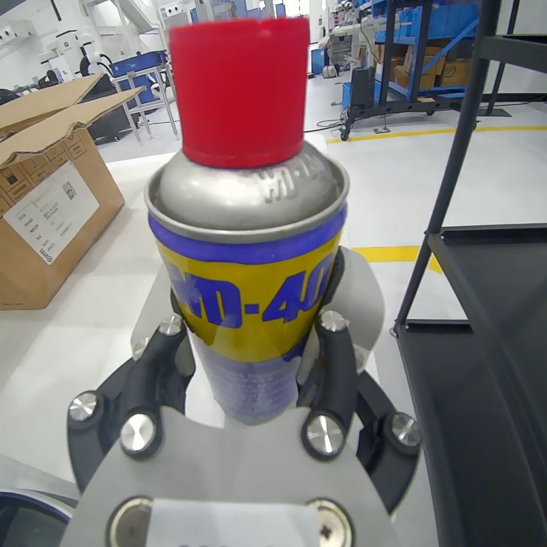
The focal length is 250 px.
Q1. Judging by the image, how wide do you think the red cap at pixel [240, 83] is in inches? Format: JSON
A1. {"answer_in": 1.2}

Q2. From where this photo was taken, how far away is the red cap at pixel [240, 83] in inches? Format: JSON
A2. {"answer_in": 2.0}

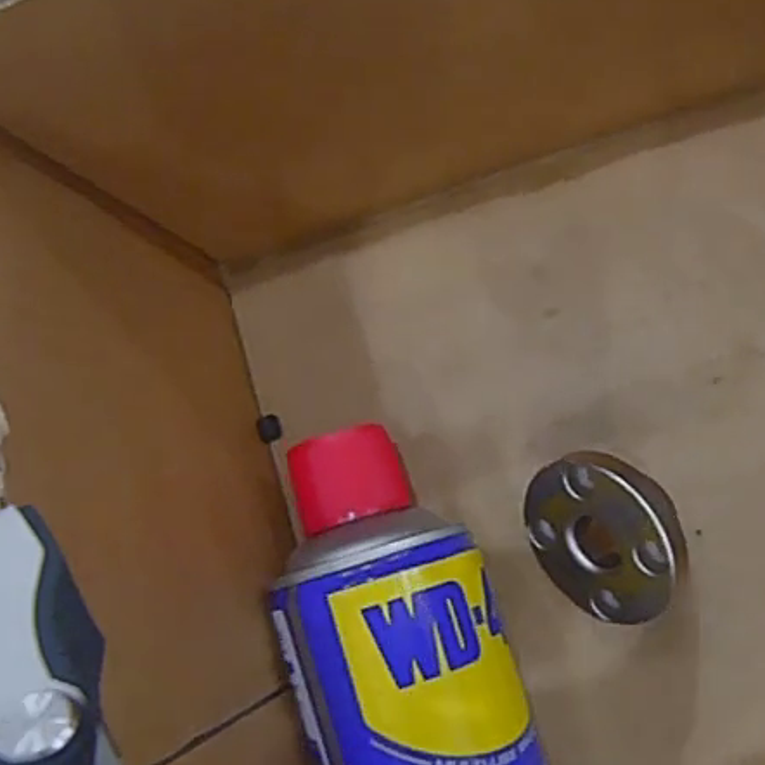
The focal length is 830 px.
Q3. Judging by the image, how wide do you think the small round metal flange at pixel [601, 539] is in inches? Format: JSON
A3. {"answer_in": 2.1}

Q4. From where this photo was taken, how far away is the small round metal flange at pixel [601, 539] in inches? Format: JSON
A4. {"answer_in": 9.8}

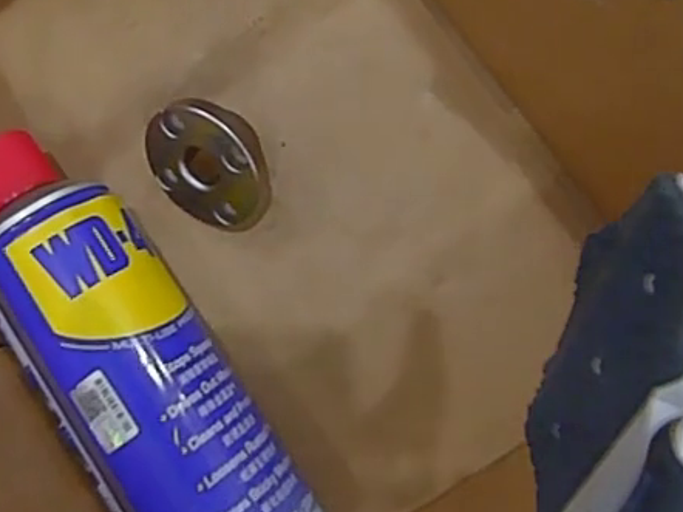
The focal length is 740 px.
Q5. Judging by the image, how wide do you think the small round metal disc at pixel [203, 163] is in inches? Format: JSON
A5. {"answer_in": 2.3}

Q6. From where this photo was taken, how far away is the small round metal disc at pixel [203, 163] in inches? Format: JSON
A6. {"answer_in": 11.7}

